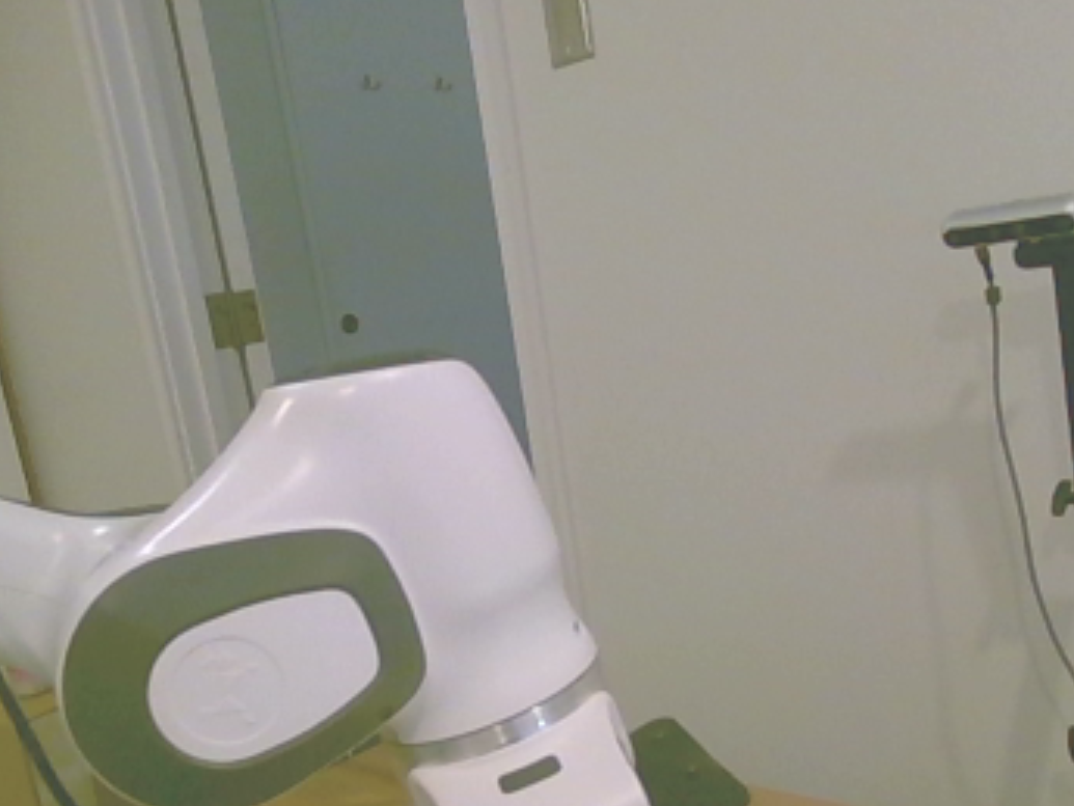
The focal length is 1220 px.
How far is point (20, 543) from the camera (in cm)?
45.5
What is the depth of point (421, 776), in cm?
43.3
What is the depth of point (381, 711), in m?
0.392
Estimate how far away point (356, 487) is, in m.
0.396
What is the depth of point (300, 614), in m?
0.373
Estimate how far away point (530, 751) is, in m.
0.423
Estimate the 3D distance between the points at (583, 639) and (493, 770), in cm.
5.9
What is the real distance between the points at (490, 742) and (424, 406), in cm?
11.7
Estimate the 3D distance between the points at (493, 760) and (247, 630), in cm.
9.9
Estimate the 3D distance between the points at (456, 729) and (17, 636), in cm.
17.7
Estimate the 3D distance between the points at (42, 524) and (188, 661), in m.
0.143
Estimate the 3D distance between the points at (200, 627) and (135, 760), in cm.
4.6
